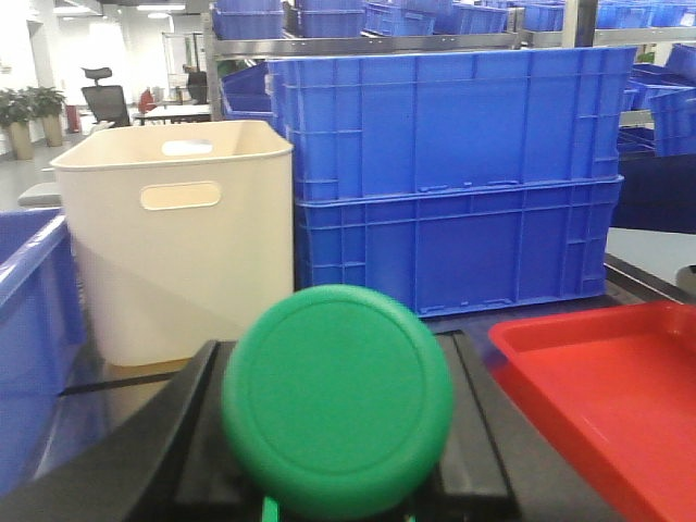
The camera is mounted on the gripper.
**Does pixel 85,393 or pixel 609,184 sit farther from the camera?**
Pixel 609,184

**Does pixel 347,63 or pixel 432,496 sit farther from the camera?**
Pixel 347,63

**Does pixel 449,187 or pixel 35,390 sit farther from the camera?**
Pixel 449,187

**From where this photo was taken, how far away is pixel 114,504?**
6.4 cm

**need distance pixel 449,187 to pixel 85,393**
46.0 cm

